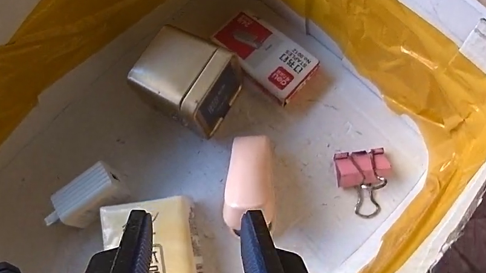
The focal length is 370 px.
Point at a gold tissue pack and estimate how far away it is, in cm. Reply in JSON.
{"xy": [164, 269], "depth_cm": 19.7}
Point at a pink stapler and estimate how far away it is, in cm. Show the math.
Pixel: (249, 181)
Opposite edges: (225, 184), (273, 184)
Size in pixels = 273 - 225 = 48 px
Physical size: about 2.5 cm
Depth = focal length * physical size / size in pixels = 370 * 2.5 / 48 = 19.3 cm
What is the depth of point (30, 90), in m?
0.25
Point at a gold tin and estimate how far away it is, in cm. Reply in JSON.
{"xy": [185, 78], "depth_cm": 21.1}
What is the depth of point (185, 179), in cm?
24.0
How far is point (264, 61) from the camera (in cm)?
23.8
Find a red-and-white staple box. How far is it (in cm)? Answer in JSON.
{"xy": [275, 63], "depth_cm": 23.6}
